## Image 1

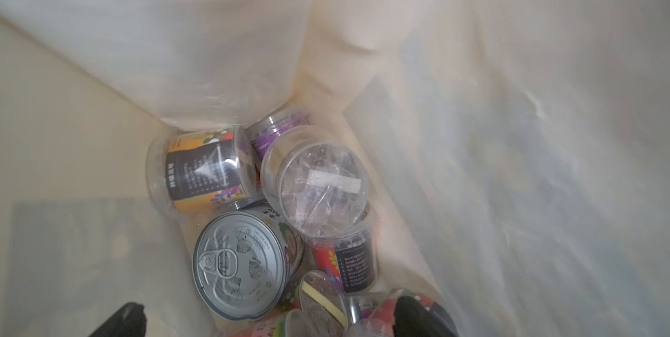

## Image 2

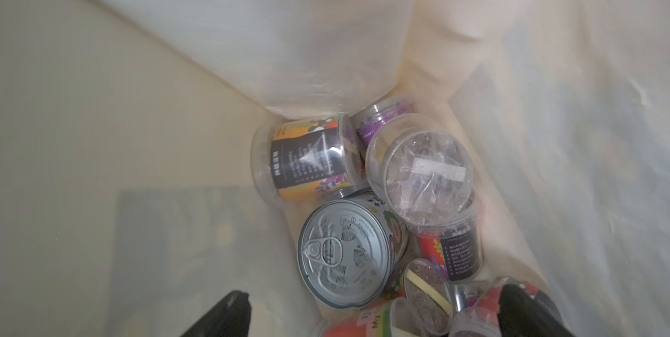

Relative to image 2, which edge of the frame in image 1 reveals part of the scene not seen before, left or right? Right.
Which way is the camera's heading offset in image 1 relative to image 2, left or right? Right.
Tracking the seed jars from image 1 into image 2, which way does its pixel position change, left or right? Right.
